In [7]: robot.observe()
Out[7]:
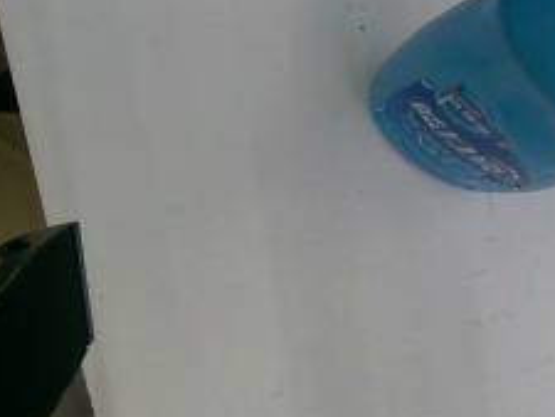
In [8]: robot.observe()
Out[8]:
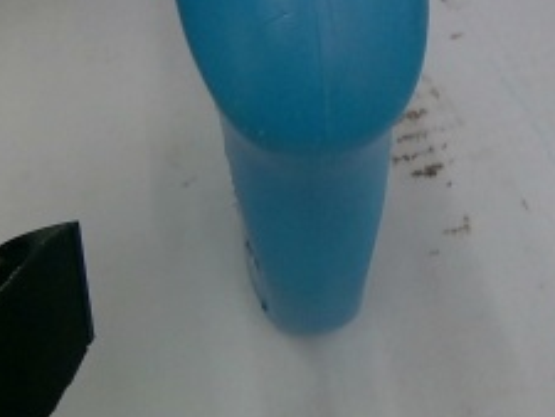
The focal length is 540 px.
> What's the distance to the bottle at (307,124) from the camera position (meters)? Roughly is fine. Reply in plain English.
0.10 metres.
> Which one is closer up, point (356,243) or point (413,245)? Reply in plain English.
point (356,243)
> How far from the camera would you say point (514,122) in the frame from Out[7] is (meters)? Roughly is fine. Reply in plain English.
Its depth is about 0.17 metres.
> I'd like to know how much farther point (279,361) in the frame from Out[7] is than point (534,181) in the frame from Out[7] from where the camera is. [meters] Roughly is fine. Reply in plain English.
About 0.08 metres.
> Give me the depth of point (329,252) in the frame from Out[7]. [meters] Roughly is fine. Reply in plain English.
I'd estimate 0.29 metres.
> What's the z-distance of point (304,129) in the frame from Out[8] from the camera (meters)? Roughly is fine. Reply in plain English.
That's 0.10 metres.
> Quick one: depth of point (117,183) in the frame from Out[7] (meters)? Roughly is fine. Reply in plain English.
Its depth is about 0.28 metres.
